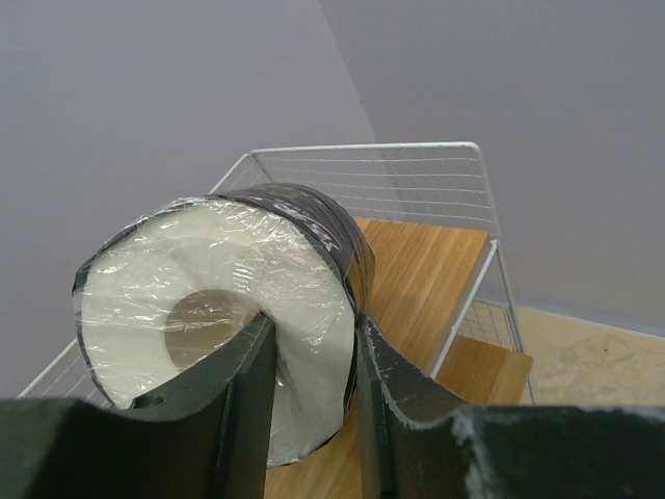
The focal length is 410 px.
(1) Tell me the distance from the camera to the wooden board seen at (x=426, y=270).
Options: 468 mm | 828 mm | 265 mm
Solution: 265 mm
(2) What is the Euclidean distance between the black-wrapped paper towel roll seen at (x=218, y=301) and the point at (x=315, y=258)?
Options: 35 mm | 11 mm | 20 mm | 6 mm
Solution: 35 mm
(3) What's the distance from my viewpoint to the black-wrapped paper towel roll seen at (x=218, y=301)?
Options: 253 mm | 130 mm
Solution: 130 mm
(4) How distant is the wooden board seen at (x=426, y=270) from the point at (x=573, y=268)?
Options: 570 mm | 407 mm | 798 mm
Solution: 407 mm
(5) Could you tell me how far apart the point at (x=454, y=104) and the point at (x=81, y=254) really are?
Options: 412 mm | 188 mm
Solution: 412 mm
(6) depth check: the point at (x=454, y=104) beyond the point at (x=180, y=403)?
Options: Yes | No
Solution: Yes
